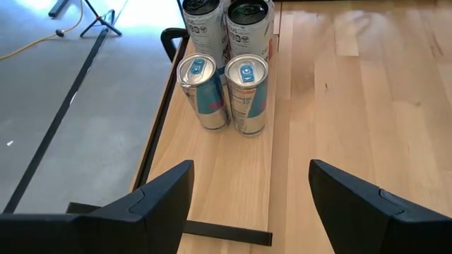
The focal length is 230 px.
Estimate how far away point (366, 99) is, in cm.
43.6
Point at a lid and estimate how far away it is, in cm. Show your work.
Pixel: (247, 10)
Edges: (228, 12), (267, 12)
Span in the image = 267 - 228 = 39 px
Actual span ~ 5.1 cm
Distance = focal length * actual span / span in the image = 230 * 5.1 / 39 = 30.1 cm
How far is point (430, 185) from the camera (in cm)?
35.3
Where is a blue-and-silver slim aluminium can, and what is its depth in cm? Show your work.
Pixel: (198, 77)
Edges: (187, 97), (222, 87)
Span in the image = sqrt((222 - 187)**2 + (97 - 87)**2) = 36 px
Actual span ~ 4.9 cm
Distance = focal length * actual span / span in the image = 230 * 4.9 / 36 = 31.3 cm
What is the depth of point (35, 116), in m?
1.660
